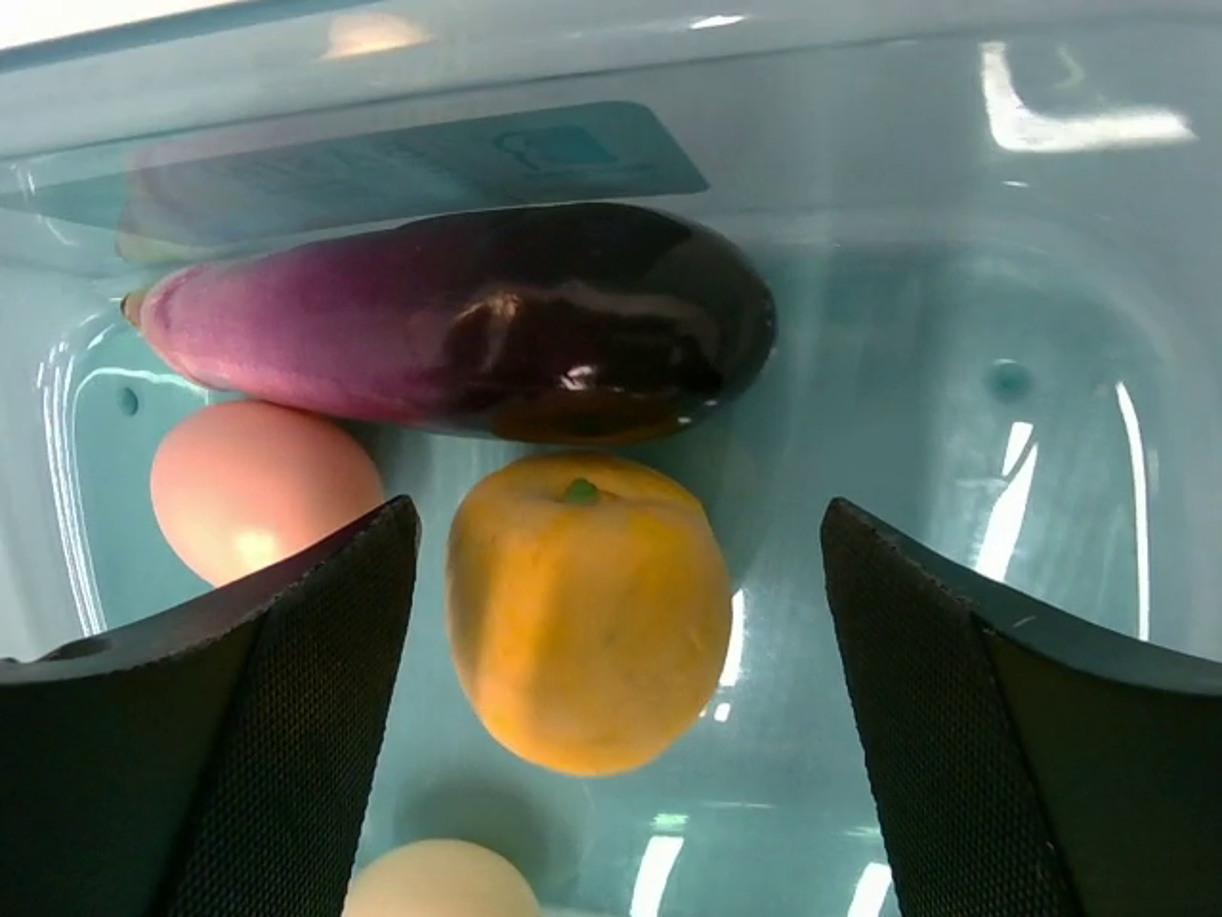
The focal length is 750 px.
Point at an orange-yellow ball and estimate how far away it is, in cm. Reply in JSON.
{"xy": [590, 608], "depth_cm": 12.8}
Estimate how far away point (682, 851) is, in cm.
20.4
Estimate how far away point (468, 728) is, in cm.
21.4
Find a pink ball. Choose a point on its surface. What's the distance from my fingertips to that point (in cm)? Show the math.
Where the fingertips would meet: at (613, 547), depth ≈ 14.9 cm
Pink ball: at (258, 486), depth ≈ 16.3 cm
Ahead = object depth - fingertip depth = 16.3 - 14.9 = 1.4 cm
Right of the fingertips ≈ -7.8 cm
Down from the fingertips ≈ -1.2 cm
Distance = √(ahead² + right² + down²) = √(1.4² + (-7.8)² + (-1.2)²) = 8.0 cm
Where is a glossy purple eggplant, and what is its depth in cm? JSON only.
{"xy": [457, 316], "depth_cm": 13.3}
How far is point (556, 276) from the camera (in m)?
0.13
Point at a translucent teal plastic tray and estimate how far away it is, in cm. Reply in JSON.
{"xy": [1070, 287], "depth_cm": 14.5}
